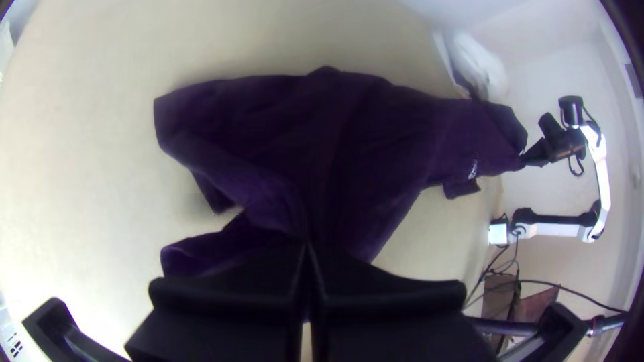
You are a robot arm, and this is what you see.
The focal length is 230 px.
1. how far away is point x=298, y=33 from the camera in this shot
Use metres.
It's roughly 0.243 m from the lens.
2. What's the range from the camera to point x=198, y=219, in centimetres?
Approximately 16.4 cm.
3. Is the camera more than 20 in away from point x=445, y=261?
no
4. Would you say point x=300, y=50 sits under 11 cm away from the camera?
no
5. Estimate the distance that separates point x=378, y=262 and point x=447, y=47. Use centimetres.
Estimated: 62.2 cm.
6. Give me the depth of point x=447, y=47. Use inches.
Depth: 19.0 in.
